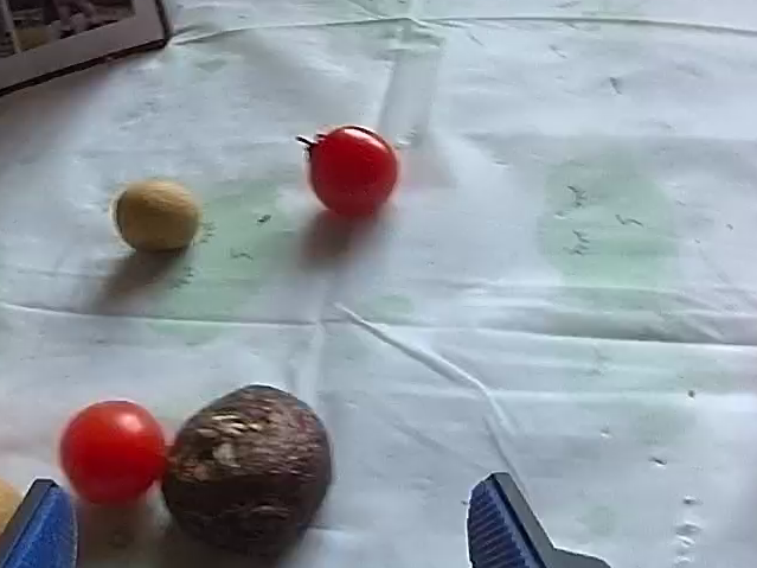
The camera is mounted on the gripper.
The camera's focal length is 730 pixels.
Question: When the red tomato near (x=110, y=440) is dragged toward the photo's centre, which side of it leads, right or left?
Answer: right

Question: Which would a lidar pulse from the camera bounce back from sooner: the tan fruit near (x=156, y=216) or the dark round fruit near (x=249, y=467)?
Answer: the dark round fruit

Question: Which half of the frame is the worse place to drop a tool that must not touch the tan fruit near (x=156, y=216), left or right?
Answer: left

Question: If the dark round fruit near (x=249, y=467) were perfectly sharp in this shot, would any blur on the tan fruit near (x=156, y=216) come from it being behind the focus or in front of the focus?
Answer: behind the focus

